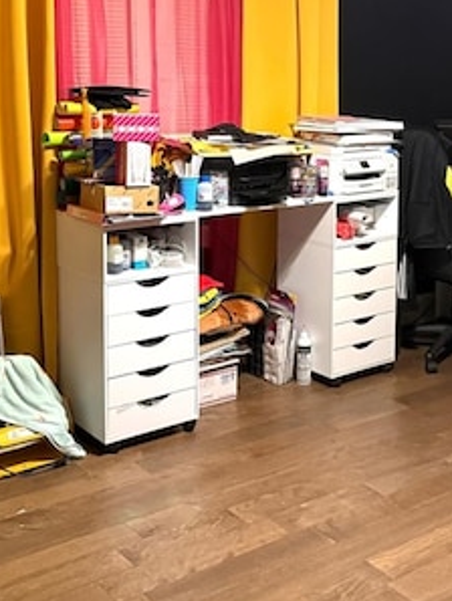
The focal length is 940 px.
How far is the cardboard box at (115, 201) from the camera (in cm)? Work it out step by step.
Opposite edges: (79, 198), (160, 201)
Real size ~ 28.0 cm
Apparent size = sqrt((160 - 79)**2 + (201 - 198)**2) = 81 px
Depth = focal length * real size / apparent size = 940 * 28.0 / 81 = 324.9 cm
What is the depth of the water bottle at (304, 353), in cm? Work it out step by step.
Opposite edges: (305, 328), (303, 386)
Real size ~ 24.7 cm
Apparent size = sqrt((305 - 303)**2 + (386 - 328)**2) = 58 px
Depth = focal length * real size / apparent size = 940 * 24.7 / 58 = 400.3 cm
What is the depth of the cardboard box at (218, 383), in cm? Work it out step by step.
Opposite edges: (237, 359), (201, 408)
Real size ~ 24.3 cm
Apparent size = sqrt((237 - 201)**2 + (408 - 359)**2) = 61 px
Depth = focal length * real size / apparent size = 940 * 24.3 / 61 = 374.5 cm
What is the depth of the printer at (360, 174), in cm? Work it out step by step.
Opposite edges: (311, 163), (398, 163)
Real size ~ 36.8 cm
Apparent size = 398 - 311 = 87 px
Depth = focal length * real size / apparent size = 940 * 36.8 / 87 = 397.6 cm
